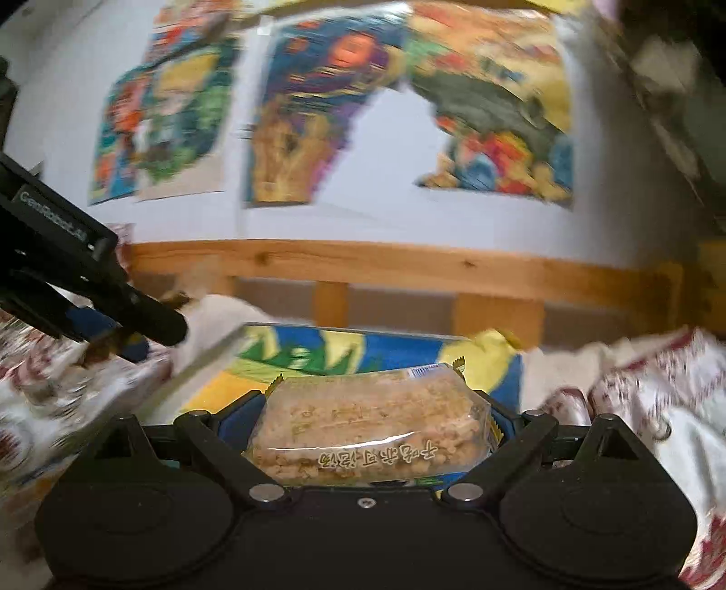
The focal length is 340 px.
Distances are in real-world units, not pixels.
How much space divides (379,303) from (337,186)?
0.647ft

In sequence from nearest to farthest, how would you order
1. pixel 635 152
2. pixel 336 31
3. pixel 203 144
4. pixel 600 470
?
1. pixel 600 470
2. pixel 635 152
3. pixel 336 31
4. pixel 203 144

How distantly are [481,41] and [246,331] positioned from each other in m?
0.587

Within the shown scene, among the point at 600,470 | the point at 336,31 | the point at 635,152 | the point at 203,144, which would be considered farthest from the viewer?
the point at 203,144

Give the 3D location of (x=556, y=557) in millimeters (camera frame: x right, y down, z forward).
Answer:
(28, 36, 34)

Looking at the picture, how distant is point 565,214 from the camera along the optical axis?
421mm

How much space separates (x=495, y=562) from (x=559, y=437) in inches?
2.23

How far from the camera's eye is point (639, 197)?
1.243ft

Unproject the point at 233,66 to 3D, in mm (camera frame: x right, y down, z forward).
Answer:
(-263, -482, 495)

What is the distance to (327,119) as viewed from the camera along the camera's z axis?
479 millimetres

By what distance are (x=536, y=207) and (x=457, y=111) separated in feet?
0.605

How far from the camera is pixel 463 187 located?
1.489 feet

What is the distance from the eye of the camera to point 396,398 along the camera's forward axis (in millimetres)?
127

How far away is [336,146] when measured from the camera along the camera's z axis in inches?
19.07

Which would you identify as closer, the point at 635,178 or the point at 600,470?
the point at 600,470

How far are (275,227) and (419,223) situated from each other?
0.232 m

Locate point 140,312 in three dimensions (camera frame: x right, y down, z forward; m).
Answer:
(-0.103, 0.000, 0.129)

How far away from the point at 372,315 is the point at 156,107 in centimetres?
68.0

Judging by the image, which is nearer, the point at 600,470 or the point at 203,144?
the point at 600,470

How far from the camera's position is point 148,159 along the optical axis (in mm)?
573

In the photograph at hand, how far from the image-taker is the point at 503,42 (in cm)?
38.4

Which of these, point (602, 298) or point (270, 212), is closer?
point (602, 298)

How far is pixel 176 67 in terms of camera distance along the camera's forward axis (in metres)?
0.525
